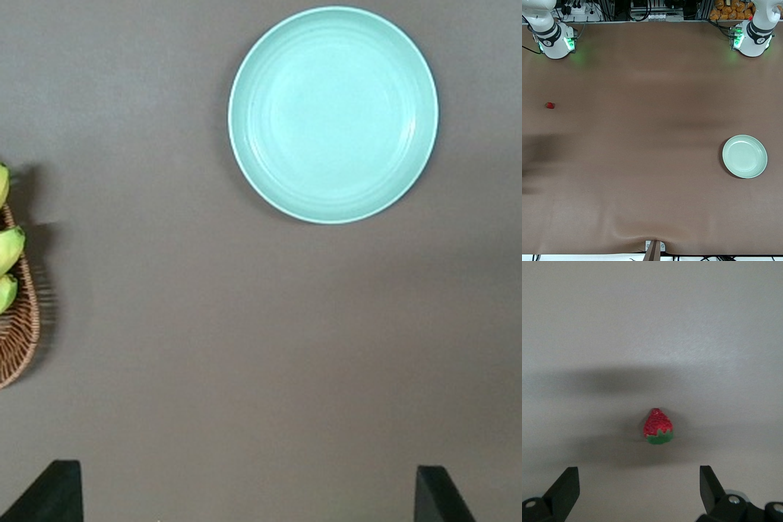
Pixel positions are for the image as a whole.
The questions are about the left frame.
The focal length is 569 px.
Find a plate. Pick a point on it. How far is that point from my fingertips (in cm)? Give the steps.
Where the fingertips would meet: pixel (250, 498), depth ~ 16.4 cm
Plate: pixel (333, 113), depth ~ 55.5 cm
Forward = object depth - fingertip depth = 55.5 - 16.4 = 39.1 cm
Right of the fingertips ~ 5.8 cm
Down from the fingertips ~ -23.0 cm
Distance = sqrt(forward**2 + right**2 + down**2) = sqrt(39.1**2 + 5.8**2 + (-23.0)**2) = 45.7 cm
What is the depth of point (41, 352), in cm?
62.7
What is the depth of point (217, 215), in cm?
58.6
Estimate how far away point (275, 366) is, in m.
0.63
